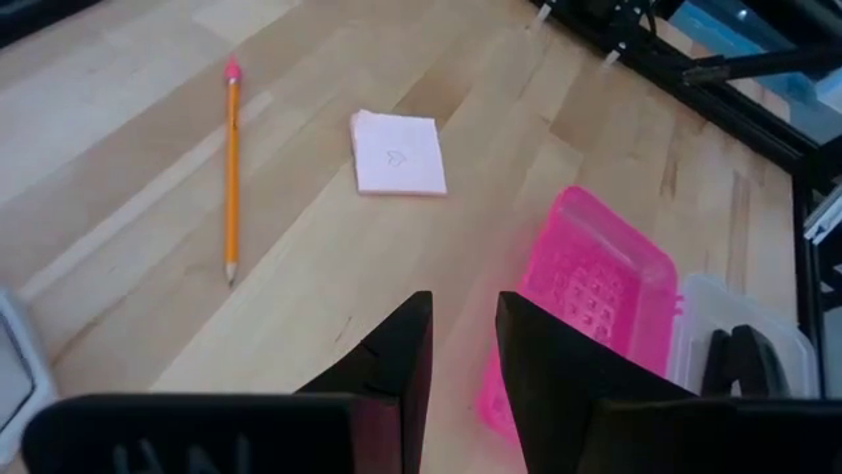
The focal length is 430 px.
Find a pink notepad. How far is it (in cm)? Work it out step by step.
Location: (396, 138)
Opposite edges: (354, 152), (440, 152)
Size in the image = 440 - 354 = 86 px
Real size ~ 7.6 cm
Distance from the camera = focal length * real size / size in the image = 430 * 7.6 / 86 = 38.0 cm
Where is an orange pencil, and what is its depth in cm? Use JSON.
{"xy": [232, 70], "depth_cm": 35.4}
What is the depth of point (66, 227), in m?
0.264
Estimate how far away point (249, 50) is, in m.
0.375
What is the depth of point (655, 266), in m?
0.386
